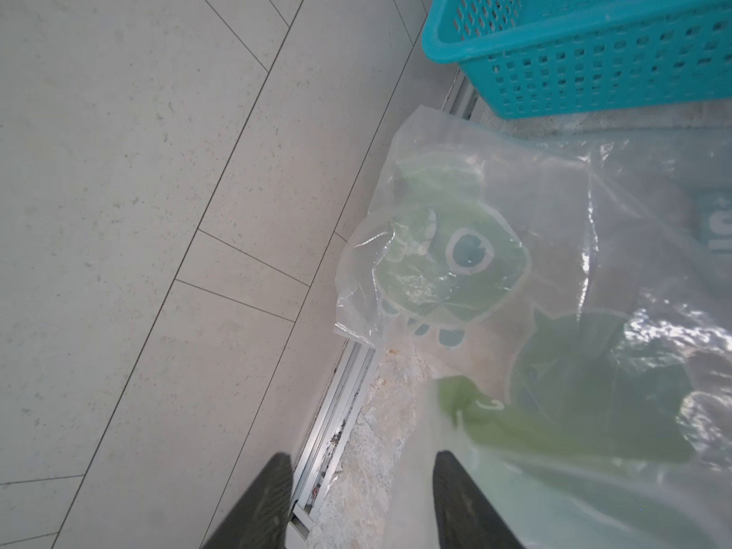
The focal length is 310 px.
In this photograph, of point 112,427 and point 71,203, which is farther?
point 112,427

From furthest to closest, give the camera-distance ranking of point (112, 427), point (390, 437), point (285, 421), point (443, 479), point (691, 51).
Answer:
point (285, 421)
point (390, 437)
point (112, 427)
point (691, 51)
point (443, 479)

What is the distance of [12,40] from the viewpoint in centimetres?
14.3

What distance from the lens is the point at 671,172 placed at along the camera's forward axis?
21.1 cm

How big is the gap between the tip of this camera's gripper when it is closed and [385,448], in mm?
192

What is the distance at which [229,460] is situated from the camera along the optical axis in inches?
11.48

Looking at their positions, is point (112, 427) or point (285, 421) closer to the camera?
point (112, 427)

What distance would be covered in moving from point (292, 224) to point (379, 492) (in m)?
0.230

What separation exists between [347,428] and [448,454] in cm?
22.8

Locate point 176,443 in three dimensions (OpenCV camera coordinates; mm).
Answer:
(-159, 133, 251)

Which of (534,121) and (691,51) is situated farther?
(534,121)

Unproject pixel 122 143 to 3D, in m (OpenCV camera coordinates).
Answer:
(-0.139, -0.070, 0.178)

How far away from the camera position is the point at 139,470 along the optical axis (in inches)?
9.24

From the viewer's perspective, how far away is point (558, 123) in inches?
10.43

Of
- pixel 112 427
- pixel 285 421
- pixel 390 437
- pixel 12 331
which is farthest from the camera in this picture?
pixel 285 421

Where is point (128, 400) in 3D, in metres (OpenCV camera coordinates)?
(-0.168, 0.084, 0.213)

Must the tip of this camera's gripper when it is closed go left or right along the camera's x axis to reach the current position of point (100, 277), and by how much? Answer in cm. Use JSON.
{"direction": "left", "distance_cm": 15.7}

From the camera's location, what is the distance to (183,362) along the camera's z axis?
235 mm

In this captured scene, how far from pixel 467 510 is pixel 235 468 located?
308mm

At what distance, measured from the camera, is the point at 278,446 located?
0.330 metres

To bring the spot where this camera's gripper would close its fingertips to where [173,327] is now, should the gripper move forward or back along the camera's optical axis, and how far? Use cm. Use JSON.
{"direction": "forward", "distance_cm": 12.8}

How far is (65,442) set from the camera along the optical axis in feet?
0.629

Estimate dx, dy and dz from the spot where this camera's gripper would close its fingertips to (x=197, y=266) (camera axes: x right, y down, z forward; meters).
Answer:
(-0.121, -0.059, 0.128)

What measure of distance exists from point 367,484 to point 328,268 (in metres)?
0.192

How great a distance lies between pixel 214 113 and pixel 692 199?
317mm

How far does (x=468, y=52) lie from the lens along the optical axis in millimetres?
211

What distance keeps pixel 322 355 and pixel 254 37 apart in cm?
27.3
